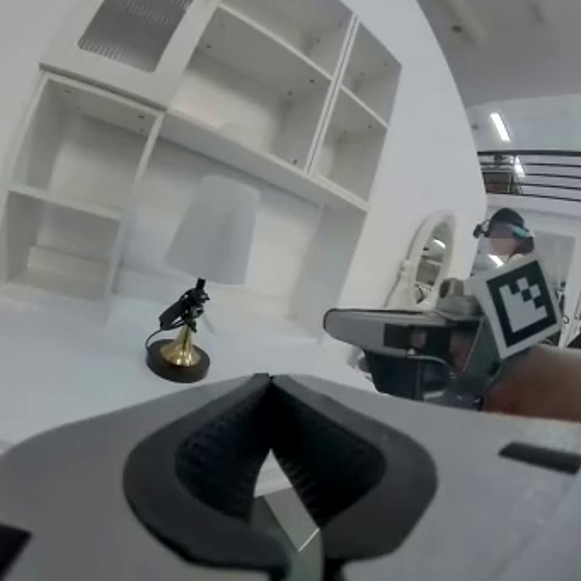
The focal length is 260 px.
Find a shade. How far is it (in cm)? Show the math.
Pixel: (213, 237)
Edge pixels: (203, 276), (230, 180)
Apparent size = sqrt((230 - 203)**2 + (276 - 180)**2) = 100 px
True size ~ 16.7 cm
Depth = focal length * true size / apparent size = 260 * 16.7 / 100 = 43.4 cm
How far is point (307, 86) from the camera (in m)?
0.73
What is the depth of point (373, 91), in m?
0.89
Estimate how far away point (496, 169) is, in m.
3.58
